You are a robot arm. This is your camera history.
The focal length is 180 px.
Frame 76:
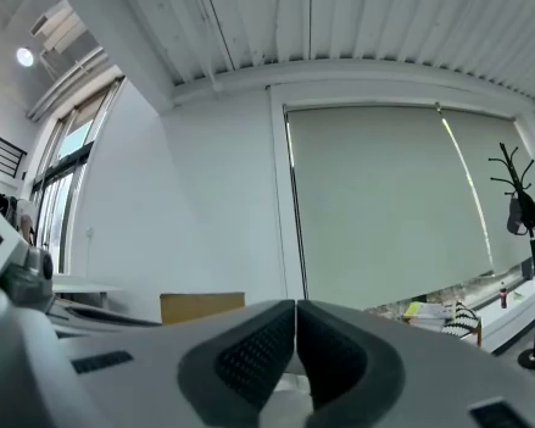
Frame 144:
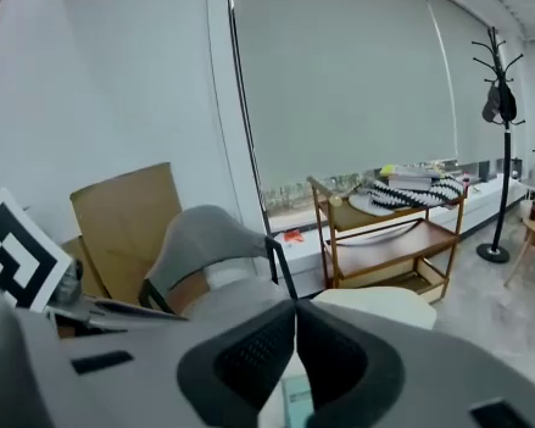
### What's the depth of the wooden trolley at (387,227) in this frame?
It's roughly 93cm from the lens.

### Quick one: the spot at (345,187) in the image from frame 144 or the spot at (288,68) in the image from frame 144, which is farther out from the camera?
The spot at (345,187) in the image from frame 144 is further away.

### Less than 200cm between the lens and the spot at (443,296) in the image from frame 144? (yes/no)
Yes

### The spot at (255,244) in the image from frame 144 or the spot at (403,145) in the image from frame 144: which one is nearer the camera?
The nearer one is the spot at (255,244) in the image from frame 144.

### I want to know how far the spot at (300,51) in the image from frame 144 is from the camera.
The depth is 85cm.

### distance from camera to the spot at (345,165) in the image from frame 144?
Roughly 106cm.

